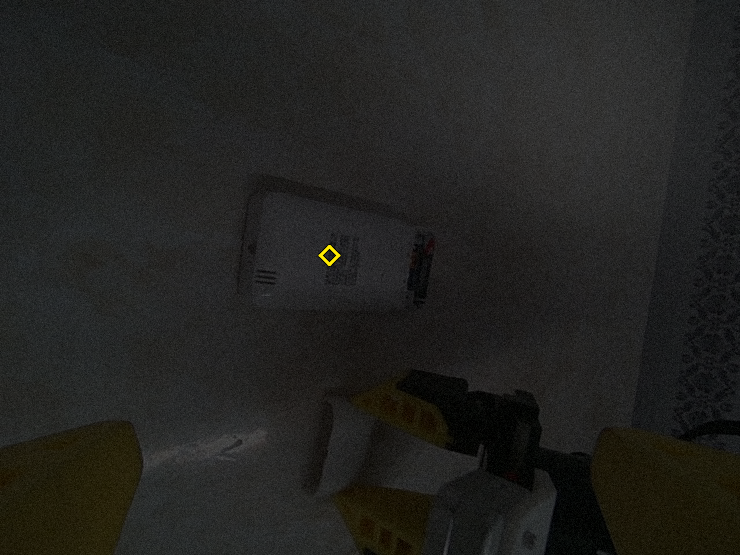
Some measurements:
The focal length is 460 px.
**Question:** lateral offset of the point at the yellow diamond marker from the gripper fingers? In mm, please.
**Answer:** left by 18 millimeters

